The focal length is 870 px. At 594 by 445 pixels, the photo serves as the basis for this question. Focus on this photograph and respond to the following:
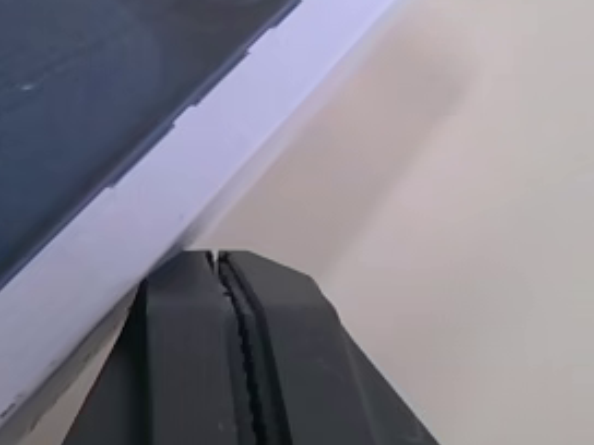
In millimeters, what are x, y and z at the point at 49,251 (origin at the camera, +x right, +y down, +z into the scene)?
(-24, 3, 82)

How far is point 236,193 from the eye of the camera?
0.320 ft

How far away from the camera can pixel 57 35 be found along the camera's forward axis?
95 millimetres

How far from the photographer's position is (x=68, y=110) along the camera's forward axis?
0.091 m

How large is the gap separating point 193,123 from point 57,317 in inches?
1.09

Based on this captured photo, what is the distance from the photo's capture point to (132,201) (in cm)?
8.7

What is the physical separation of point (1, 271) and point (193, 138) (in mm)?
26

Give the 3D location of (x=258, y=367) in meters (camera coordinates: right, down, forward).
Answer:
(-0.003, 0.012, 0.073)

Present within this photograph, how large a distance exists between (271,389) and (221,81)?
4.1cm

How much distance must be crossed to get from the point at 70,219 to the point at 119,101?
16 mm

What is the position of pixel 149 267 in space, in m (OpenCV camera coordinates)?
(-0.014, 0.004, 0.083)

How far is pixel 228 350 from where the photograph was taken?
0.075 metres

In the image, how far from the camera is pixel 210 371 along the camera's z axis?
0.071 metres

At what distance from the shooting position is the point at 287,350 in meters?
0.073

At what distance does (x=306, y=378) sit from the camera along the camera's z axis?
71 mm

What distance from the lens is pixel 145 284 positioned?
8.1cm
